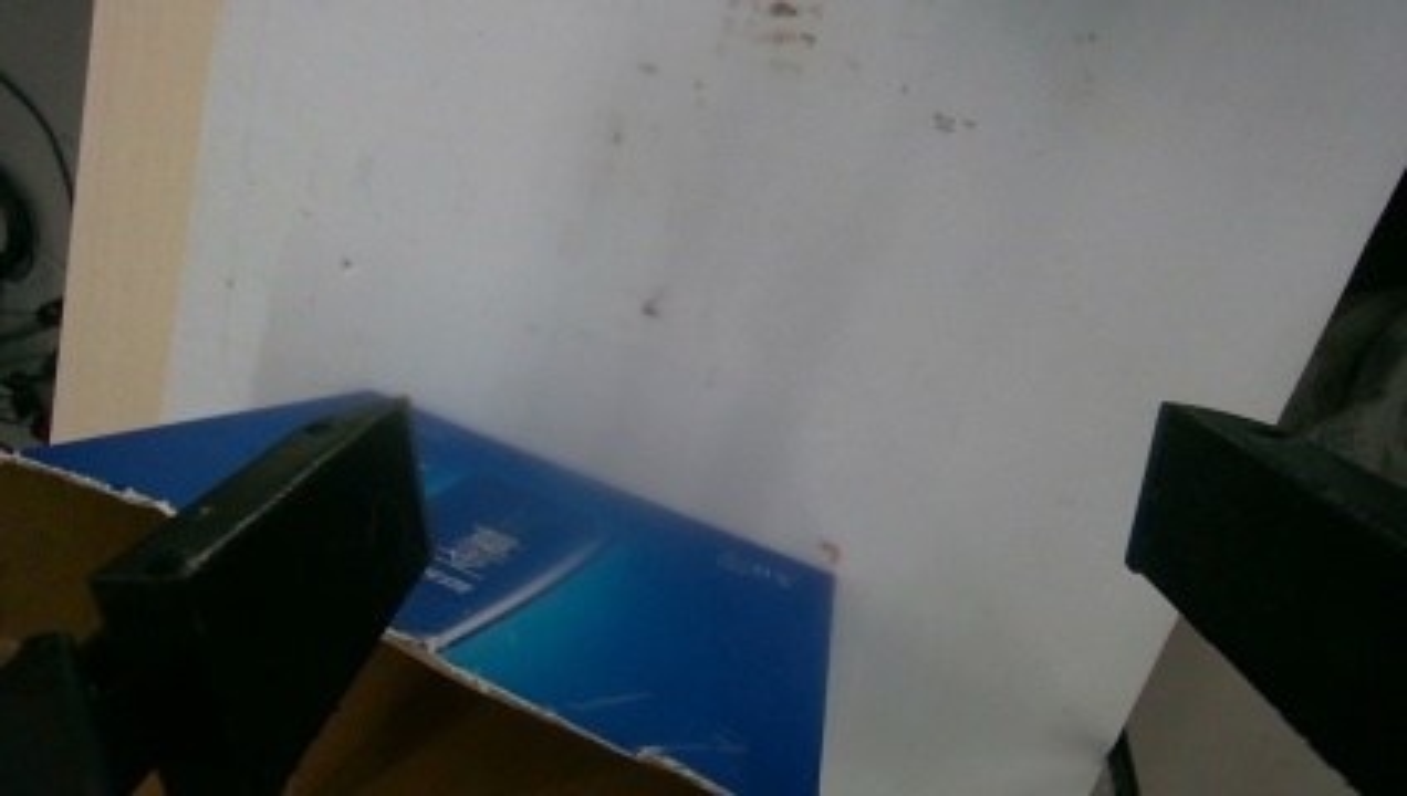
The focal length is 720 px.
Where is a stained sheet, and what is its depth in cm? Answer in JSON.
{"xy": [831, 250], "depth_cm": 30.3}
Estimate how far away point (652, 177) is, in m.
0.31
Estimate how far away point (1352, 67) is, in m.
0.26
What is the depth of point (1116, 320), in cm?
28.6
